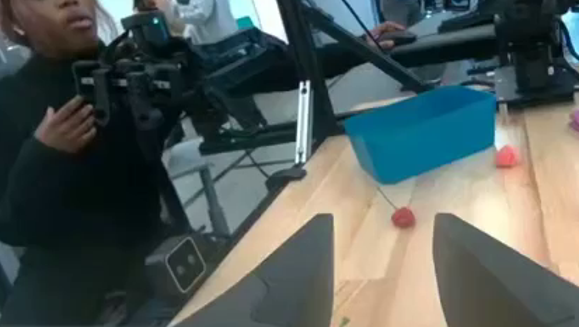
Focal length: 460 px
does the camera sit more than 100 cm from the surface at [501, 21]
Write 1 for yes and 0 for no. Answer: 0
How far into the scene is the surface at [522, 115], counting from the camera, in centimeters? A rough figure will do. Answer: Roughly 64 cm.
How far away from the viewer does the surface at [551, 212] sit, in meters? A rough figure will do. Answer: I'd say 0.40 m.
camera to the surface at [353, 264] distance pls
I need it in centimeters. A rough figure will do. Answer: 43 cm from the camera.
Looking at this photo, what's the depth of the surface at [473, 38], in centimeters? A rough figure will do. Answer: 100 cm, roughly.
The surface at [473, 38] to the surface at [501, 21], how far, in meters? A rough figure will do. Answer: approx 0.40 m
